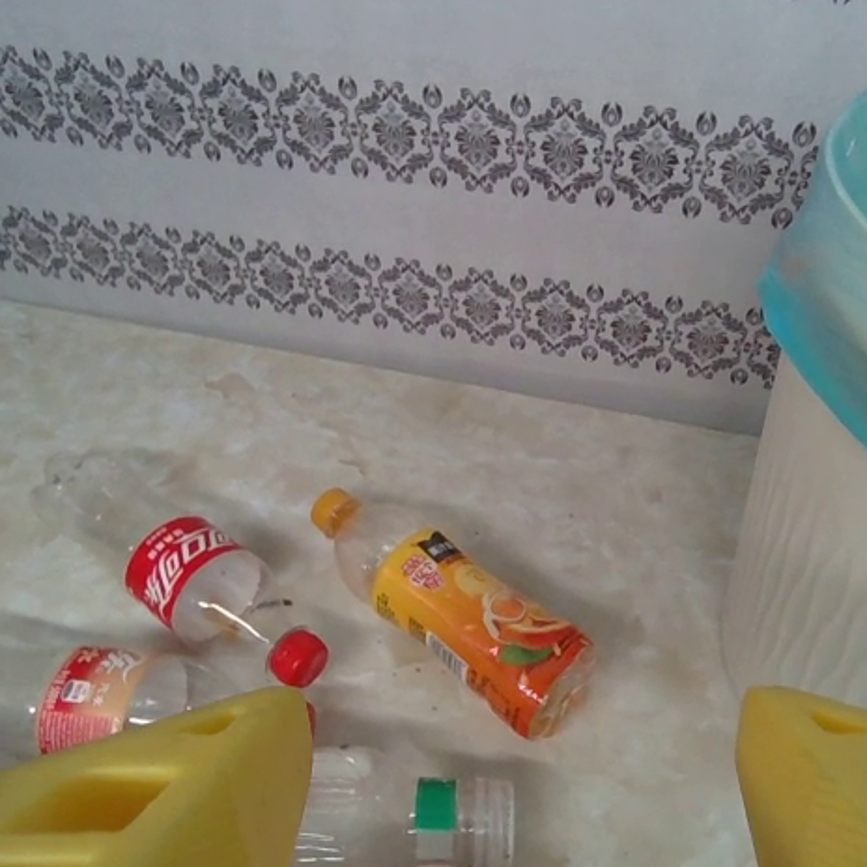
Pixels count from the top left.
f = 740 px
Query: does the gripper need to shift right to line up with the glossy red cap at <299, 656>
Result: no
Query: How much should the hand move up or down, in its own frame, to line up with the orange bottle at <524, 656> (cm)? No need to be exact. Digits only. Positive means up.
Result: -19
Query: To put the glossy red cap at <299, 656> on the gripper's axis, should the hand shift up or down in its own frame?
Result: down
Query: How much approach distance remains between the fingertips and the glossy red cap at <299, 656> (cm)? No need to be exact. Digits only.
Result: 24
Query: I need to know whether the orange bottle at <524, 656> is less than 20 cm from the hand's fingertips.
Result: no
